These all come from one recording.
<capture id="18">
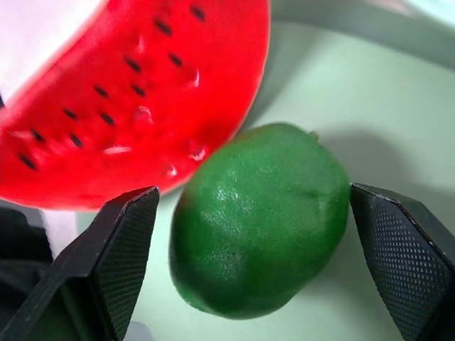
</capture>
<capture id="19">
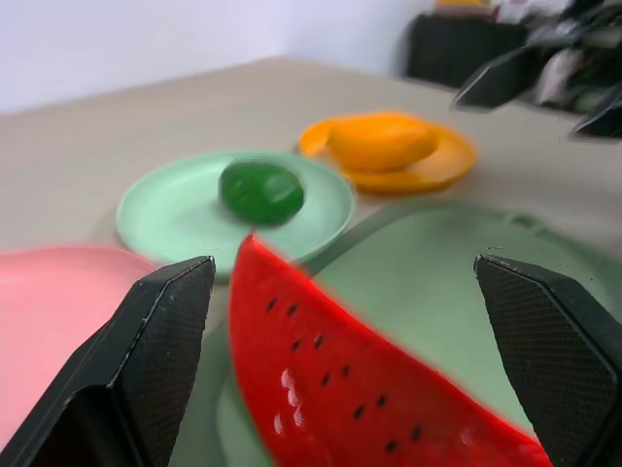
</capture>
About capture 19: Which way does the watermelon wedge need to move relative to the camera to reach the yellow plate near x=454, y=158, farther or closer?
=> farther
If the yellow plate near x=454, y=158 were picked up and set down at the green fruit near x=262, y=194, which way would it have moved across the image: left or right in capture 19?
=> left
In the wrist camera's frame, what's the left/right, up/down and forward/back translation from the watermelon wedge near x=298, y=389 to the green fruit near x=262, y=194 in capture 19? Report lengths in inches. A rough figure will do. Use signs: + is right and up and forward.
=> [-1, 4, 6]
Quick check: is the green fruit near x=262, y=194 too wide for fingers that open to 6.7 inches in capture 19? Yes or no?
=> no
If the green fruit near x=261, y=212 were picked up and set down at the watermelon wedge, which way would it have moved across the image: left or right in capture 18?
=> left
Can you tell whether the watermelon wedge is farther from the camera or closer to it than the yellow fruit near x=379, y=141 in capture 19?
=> closer
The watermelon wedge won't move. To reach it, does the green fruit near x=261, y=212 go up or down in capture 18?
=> up
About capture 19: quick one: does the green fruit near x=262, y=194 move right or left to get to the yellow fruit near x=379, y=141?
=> right
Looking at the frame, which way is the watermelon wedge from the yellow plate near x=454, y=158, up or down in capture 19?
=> down
